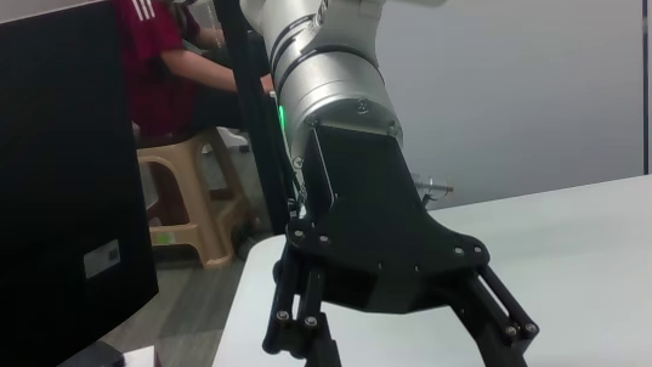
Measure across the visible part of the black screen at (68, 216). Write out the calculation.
Physical span ≈ 36.0 cm
Endpoints: (68, 9), (68, 357)
Apparent span = 357 - 9 = 348 px
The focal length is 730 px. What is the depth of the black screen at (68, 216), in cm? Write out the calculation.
Depth = focal length × physical span / apparent span = 730 × 36.0 / 348 = 75.5 cm
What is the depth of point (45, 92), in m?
0.696
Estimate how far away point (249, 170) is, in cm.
297.1
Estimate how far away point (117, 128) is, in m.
0.785
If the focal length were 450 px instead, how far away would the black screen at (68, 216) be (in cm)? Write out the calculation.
Depth = focal length × physical span / apparent span = 450 × 36.0 / 348 = 46.6 cm
